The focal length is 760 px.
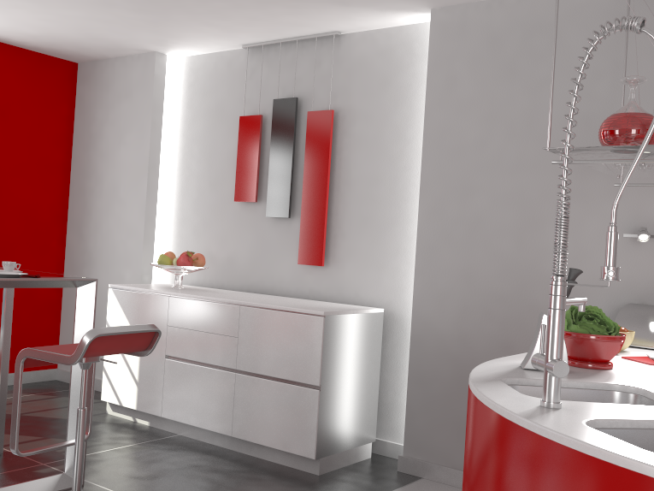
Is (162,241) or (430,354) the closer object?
(430,354)

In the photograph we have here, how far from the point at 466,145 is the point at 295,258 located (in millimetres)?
1473

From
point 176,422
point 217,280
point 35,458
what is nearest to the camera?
point 35,458

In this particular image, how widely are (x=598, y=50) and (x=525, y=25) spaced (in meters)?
0.42

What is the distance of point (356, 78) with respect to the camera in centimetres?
480

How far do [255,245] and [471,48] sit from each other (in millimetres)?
2014

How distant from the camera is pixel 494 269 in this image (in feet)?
13.1

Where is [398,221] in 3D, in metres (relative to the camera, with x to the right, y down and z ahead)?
(0.43, -0.14, 4.58)

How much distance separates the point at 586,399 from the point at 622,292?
1530 millimetres

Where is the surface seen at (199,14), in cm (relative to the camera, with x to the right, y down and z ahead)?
(-78, -142, 462)

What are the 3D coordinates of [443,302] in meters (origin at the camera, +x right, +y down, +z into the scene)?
(0.63, 0.31, 4.16)

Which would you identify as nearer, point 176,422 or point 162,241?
point 176,422

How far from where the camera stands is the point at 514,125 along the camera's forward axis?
3.96 meters

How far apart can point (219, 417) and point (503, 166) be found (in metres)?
2.16

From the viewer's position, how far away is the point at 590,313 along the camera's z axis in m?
2.61

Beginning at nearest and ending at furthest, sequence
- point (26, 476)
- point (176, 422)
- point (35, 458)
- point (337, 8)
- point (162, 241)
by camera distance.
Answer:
point (26, 476) < point (35, 458) < point (337, 8) < point (176, 422) < point (162, 241)

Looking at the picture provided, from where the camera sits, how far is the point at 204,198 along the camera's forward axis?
18.2ft

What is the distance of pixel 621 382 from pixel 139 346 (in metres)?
1.89

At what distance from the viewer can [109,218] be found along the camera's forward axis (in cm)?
586

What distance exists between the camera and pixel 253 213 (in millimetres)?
5263

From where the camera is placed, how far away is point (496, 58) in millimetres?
4027

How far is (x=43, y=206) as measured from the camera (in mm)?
5978
